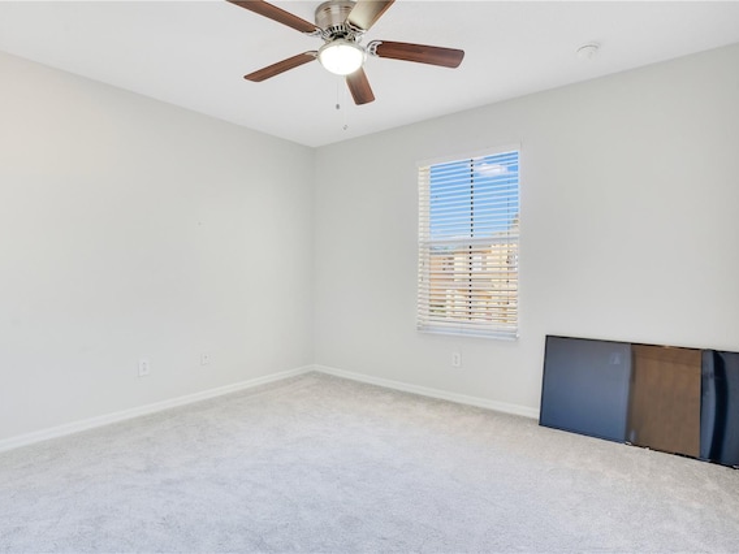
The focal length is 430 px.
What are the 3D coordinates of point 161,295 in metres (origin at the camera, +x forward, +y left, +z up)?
(3.61, 1.73, -0.16)

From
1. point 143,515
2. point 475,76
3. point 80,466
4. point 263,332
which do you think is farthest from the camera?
point 263,332

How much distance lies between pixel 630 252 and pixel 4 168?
165 inches

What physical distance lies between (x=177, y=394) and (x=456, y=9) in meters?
3.55

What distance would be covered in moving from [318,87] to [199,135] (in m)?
1.28

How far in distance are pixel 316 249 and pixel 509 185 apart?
7.55 ft

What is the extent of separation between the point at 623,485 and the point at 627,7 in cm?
254

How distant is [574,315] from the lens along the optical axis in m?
3.14

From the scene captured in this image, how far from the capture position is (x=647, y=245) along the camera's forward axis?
111 inches

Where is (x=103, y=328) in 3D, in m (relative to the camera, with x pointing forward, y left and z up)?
(3.26, 2.00, -0.39)

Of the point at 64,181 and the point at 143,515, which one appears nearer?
the point at 143,515

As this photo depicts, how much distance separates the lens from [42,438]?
2949 mm

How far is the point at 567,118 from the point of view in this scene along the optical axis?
124 inches

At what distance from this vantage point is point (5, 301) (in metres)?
2.81

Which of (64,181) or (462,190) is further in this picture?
(462,190)

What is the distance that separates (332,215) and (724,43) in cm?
347

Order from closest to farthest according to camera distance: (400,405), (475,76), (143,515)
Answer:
(143,515) → (475,76) → (400,405)

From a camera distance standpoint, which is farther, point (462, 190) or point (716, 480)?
point (462, 190)

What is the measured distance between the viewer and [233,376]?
415 centimetres

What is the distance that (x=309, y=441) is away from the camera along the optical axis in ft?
9.47

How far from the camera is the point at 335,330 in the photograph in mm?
4721

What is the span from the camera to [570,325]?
10.4ft

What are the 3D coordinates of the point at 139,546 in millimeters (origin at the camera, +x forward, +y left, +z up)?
(1810, 959, -1129)
